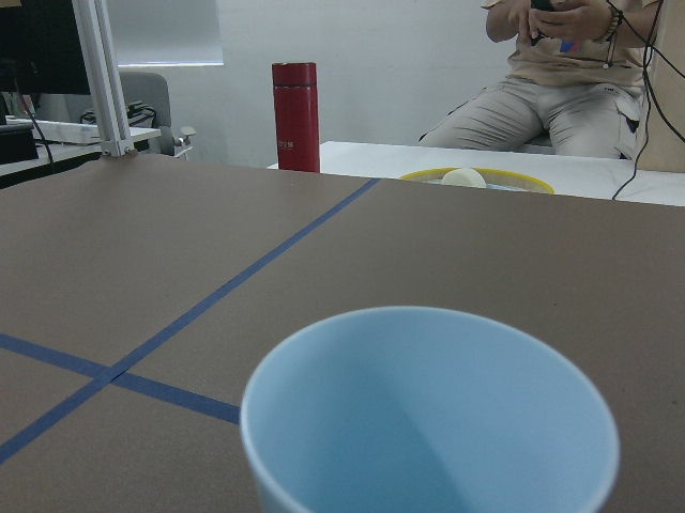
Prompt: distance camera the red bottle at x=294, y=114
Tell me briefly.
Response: Close to 71.0 centimetres.

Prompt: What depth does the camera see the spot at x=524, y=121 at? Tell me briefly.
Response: 140.9 centimetres.

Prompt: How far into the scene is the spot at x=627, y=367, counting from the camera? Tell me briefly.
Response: About 25.3 centimetres from the camera.

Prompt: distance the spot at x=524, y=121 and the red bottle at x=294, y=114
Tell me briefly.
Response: About 93.0 centimetres apart.

